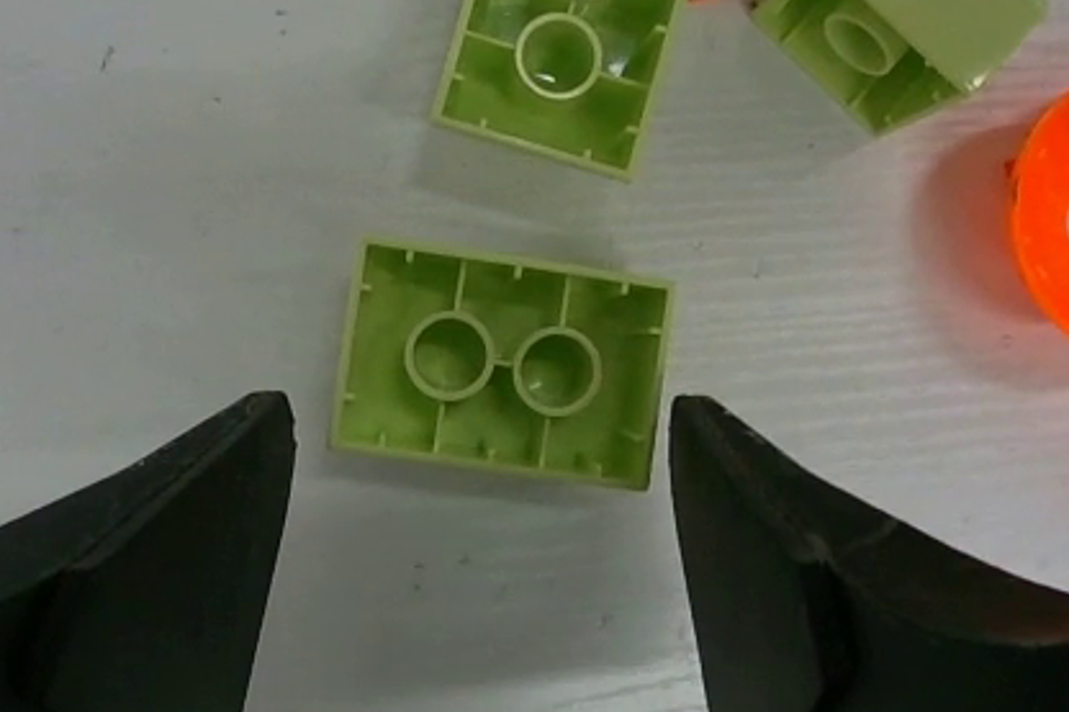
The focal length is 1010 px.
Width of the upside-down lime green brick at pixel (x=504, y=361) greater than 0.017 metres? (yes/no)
yes

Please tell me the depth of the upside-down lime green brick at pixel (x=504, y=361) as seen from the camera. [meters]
0.150

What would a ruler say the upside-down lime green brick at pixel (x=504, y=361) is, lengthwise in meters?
0.047

